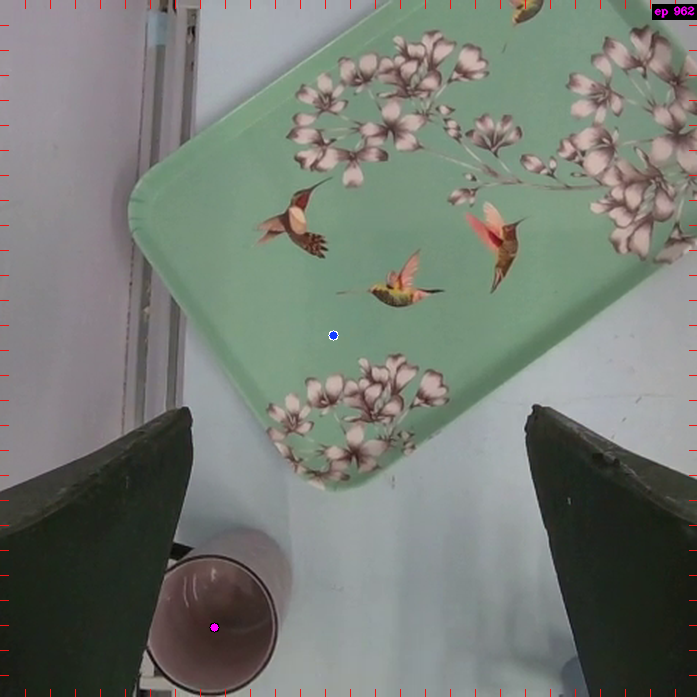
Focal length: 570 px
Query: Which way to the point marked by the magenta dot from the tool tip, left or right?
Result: Relative to my fingers, the point marked by the magenta dot is on my left.
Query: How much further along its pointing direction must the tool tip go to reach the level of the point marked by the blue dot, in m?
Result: Moving straight along its axis, the tool tip reaches the level of the point marked by the blue dot after 0.220 m.
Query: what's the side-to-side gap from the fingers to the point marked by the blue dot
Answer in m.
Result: The side-to-side move that centers the gripper on the point marked by the blue dot is 0.024 m to the left.
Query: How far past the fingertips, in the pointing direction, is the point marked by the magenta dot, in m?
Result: Along the gripper's pointing direction, the point marked by the magenta dot lies ahead of the fingertips by 0.025 m.
